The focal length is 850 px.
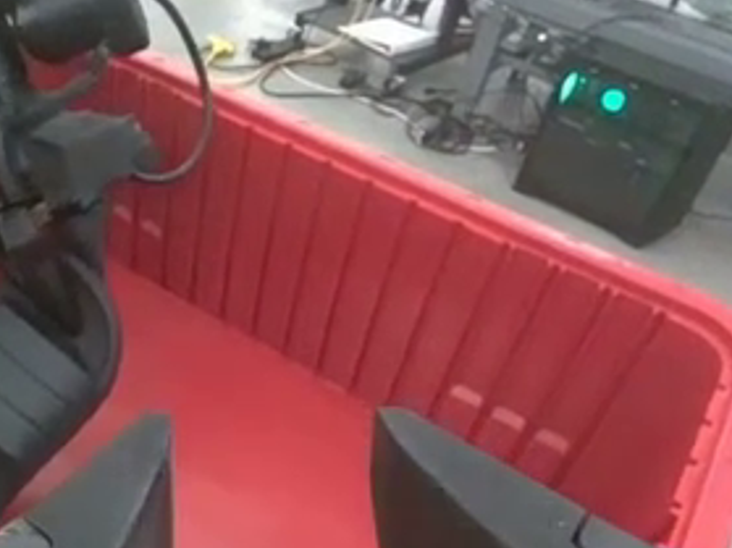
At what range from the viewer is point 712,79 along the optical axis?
8.970 ft

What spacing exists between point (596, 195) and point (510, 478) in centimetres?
291.8

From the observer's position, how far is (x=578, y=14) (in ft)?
9.61

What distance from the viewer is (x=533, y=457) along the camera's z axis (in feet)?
2.10

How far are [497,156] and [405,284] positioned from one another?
8.603ft

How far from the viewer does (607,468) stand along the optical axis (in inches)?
23.62

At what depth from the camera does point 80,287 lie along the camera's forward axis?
0.52 metres

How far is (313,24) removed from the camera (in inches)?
137.95

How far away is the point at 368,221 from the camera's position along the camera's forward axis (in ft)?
1.96

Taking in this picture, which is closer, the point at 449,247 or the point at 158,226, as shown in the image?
the point at 449,247

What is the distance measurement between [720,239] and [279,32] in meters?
1.81

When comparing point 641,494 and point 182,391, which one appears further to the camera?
point 182,391

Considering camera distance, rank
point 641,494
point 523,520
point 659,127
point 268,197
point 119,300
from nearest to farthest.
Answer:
point 523,520 < point 641,494 < point 268,197 < point 119,300 < point 659,127

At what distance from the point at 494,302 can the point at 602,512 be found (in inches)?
6.25

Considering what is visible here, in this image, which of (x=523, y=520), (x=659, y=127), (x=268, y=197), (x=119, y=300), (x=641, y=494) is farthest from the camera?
(x=659, y=127)

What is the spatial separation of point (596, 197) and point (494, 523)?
2.93 m

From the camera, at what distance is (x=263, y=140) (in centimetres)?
60.4

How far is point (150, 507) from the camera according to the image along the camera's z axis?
0.08 meters

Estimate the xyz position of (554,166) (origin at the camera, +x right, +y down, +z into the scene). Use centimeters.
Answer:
(59.0, -34.6, 293.9)

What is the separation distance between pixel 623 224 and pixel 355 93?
1051mm

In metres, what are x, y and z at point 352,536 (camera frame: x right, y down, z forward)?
(-0.011, 0.183, 0.599)

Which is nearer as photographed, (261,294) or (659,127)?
(261,294)

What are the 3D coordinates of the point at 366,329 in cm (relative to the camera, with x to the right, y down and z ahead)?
(-0.2, 4.1, 64.9)
